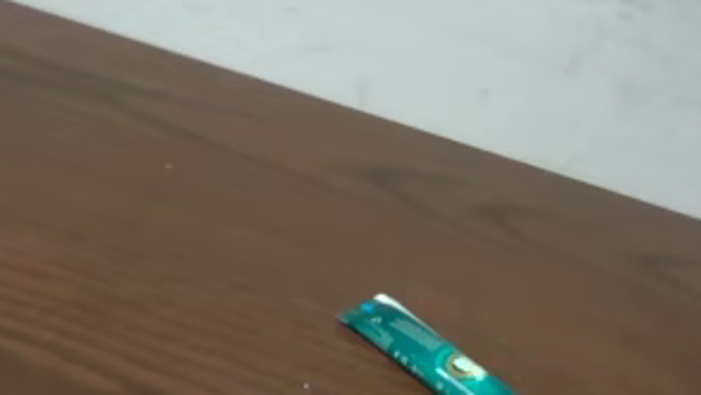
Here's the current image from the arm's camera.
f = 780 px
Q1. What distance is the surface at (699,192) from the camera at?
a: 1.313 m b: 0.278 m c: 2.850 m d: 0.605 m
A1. d

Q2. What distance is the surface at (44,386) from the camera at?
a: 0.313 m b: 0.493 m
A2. a

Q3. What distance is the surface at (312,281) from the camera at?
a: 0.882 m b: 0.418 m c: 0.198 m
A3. b

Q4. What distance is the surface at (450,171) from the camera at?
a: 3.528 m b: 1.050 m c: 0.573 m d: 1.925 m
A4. c

